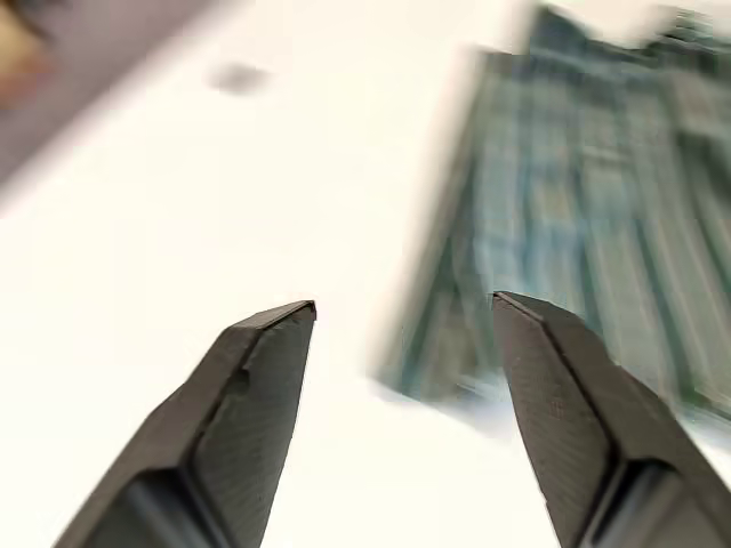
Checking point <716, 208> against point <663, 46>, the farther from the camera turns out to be point <663, 46>.
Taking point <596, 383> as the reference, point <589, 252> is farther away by 18.9 cm.
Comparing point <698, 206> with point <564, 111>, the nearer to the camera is point <698, 206>.
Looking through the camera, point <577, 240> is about 25.4 cm away.
